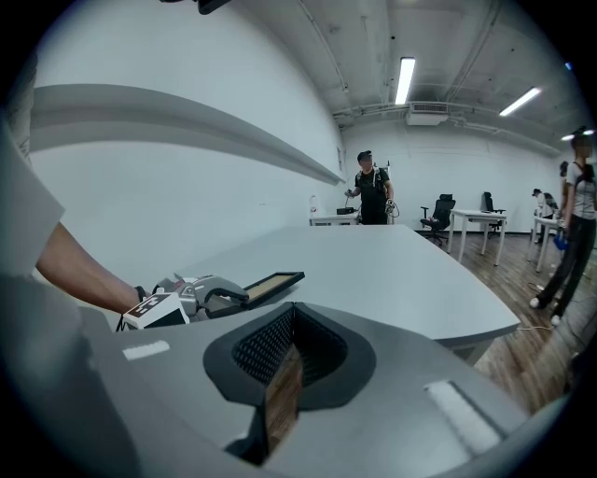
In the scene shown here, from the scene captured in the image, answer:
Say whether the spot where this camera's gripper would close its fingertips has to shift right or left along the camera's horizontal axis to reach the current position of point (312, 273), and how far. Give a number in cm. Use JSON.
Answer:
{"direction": "right", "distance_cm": 5.2}

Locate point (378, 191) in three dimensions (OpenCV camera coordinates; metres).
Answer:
(1.006, -0.546, 1.568)

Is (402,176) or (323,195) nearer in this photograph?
(323,195)

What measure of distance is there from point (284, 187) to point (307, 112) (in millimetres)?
1088

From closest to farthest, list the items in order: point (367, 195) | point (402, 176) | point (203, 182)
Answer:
point (203, 182), point (367, 195), point (402, 176)

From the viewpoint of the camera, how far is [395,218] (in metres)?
3.150

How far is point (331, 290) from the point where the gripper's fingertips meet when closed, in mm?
237

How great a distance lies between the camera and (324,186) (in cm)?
230.4

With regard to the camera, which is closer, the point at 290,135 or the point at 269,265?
the point at 269,265

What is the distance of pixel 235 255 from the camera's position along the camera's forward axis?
641mm

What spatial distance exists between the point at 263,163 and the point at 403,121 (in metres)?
3.977

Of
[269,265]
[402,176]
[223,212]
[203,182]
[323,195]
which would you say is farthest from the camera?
[402,176]

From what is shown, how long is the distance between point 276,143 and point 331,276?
3.552ft

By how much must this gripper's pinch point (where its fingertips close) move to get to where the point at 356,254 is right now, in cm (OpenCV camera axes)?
(23.0, 1.6, 39.5)

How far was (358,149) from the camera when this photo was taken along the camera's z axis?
3.170m

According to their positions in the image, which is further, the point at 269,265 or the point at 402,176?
the point at 402,176

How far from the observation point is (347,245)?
622mm

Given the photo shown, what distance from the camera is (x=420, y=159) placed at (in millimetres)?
2540

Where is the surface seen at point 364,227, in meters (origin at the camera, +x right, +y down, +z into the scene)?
(0.477, -0.061, 0.945)

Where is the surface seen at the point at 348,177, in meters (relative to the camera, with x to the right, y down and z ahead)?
(1.360, -1.535, 3.461)

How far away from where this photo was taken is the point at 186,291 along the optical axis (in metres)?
0.146

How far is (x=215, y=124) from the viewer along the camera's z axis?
610 millimetres

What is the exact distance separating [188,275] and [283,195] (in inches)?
39.88

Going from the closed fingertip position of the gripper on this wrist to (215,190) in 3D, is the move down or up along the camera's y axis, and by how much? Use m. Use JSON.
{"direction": "up", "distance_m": 0.300}

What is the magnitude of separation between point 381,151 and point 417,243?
359.9 centimetres

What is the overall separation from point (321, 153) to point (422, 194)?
9.519 ft

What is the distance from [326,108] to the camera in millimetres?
2247
